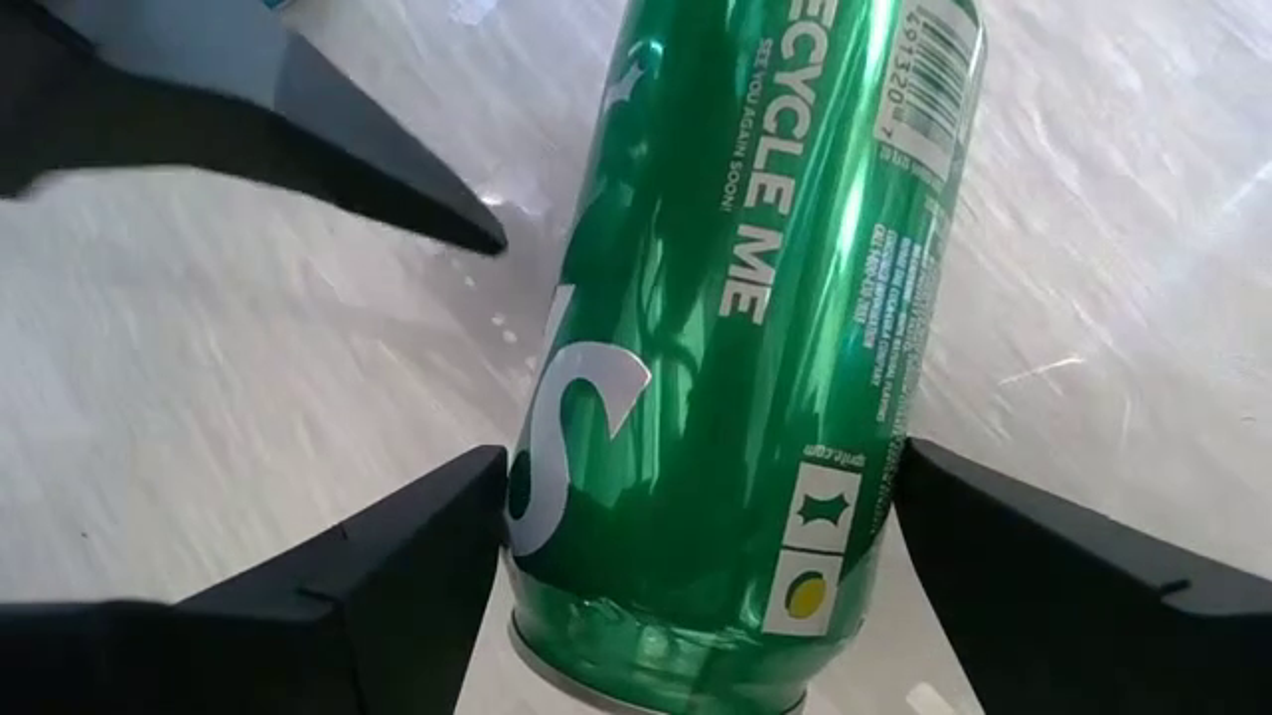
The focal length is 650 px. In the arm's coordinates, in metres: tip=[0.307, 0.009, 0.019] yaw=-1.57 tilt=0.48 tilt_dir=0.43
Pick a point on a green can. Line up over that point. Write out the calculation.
Green can: at (704, 465)
Where the gripper would land: (708, 468)
Gap right in the picture ≈ 0.003 m
Gap up in the picture ≈ 0.003 m
Picture right, in the arm's axes = (cos(yaw), sin(yaw)) = (cos(-1.57), sin(-1.57)) = (0.001, -1.000)
Picture up, in the arm's axes = (-sin(yaw), cos(yaw)) = (1.000, 0.001)
Move = gap right * picture right + gap up * picture up = 0.003 * (0.001, -1.000) + 0.003 * (1.000, 0.001) = (0.003, -0.003) m
Goal = tip + move = (0.307, 0.009) + (0.003, -0.003) = (0.310, 0.006) m
Distance to move = sqrt(0.003^2 + (-0.003)^2) = 0.004 m
Lined up to begin with (within 0.02 m)? 0.004 < 0.02, so yes
